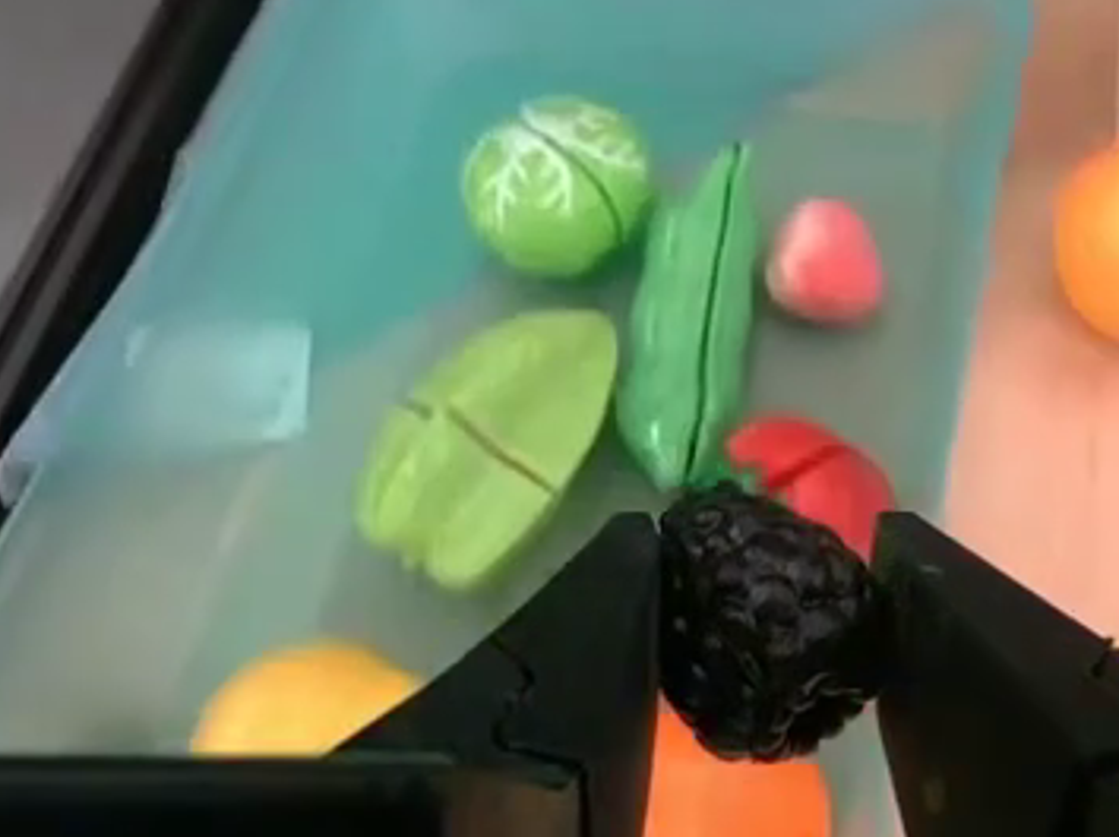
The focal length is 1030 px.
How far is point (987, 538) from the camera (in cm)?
25.9
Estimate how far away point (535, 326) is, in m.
0.254
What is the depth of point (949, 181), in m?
0.303
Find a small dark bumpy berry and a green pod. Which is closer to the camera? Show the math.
Small dark bumpy berry: at (776, 620), depth: about 9.3 cm
Green pod: at (690, 304), depth: about 26.2 cm
Comparison: 9.3 < 26.2
Closer to the camera: small dark bumpy berry
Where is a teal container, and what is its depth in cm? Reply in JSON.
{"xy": [798, 30], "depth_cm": 29.6}
